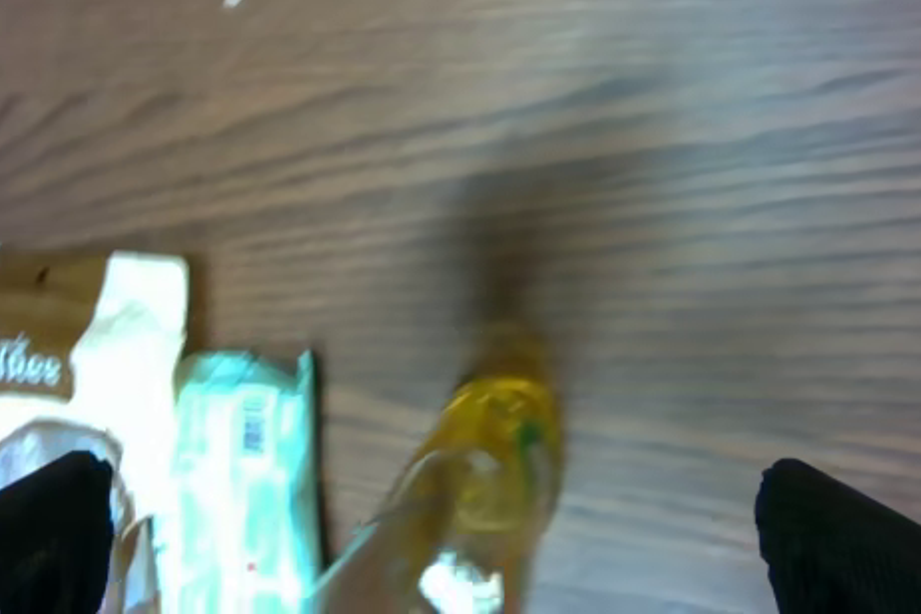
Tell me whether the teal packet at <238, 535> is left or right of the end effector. Left.
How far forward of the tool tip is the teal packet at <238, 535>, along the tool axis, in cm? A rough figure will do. 11 cm.
